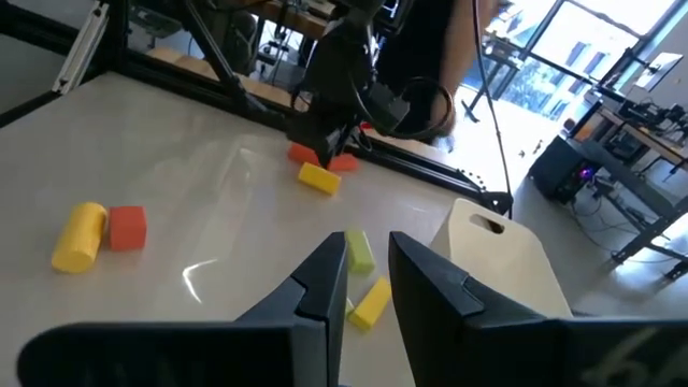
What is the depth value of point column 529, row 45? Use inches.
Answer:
160.9 in.
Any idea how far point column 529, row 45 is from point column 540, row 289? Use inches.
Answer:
178.0 in.
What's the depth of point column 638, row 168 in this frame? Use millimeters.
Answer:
3278 mm.
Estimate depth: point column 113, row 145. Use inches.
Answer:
17.5 in.
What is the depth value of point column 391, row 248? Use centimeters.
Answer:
9.8 cm.
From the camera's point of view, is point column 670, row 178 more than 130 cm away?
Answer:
Yes.
